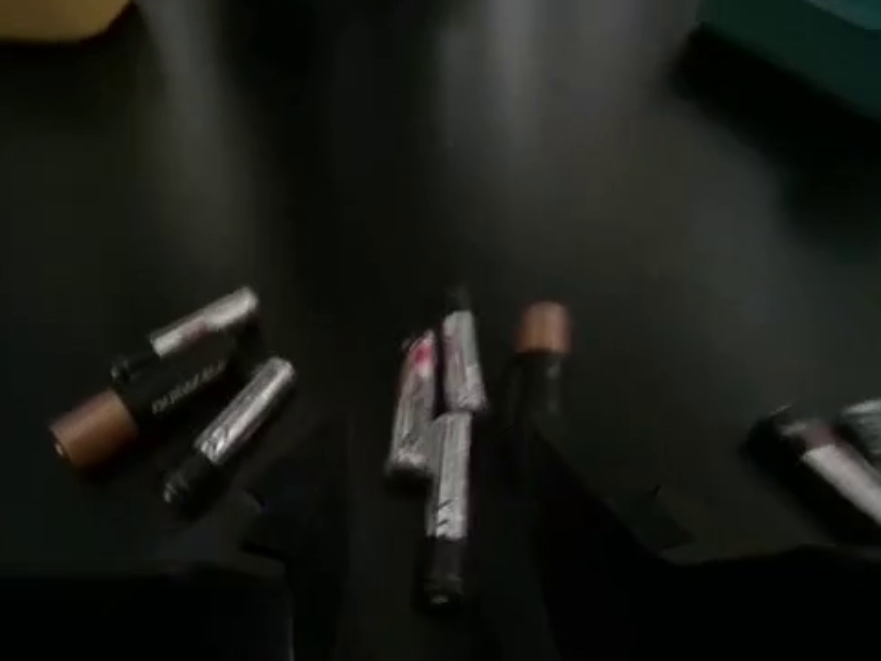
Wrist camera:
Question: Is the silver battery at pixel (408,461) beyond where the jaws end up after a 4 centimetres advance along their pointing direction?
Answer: Nope

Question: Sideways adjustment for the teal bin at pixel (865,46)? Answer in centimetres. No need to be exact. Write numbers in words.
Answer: Right by eighteen centimetres

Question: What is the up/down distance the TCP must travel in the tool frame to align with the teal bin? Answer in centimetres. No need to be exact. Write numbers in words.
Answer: Up by eight centimetres

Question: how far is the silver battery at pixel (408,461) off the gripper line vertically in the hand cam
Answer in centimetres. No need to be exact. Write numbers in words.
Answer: Down by two centimetres

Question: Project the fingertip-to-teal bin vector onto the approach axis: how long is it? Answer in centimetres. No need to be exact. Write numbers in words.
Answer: Sixteen centimetres

